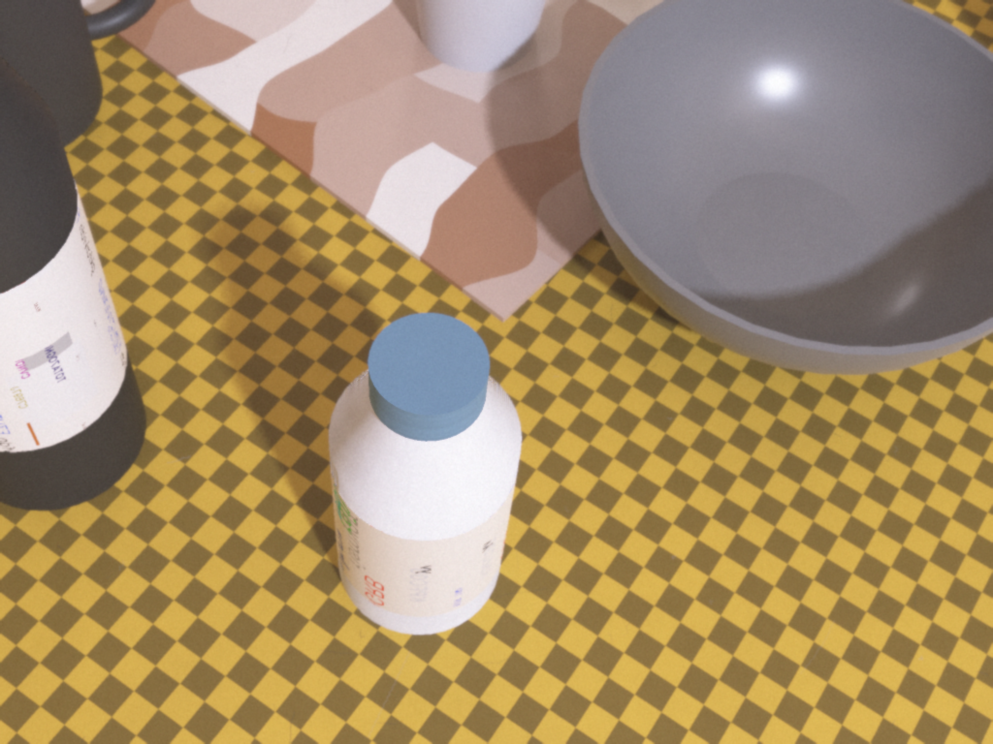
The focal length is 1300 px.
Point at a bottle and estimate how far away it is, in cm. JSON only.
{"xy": [423, 476], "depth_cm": 33.0}
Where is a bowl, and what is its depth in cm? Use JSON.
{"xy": [800, 177], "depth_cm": 50.9}
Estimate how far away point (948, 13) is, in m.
0.576
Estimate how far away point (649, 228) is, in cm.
48.2
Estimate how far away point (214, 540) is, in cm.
41.8
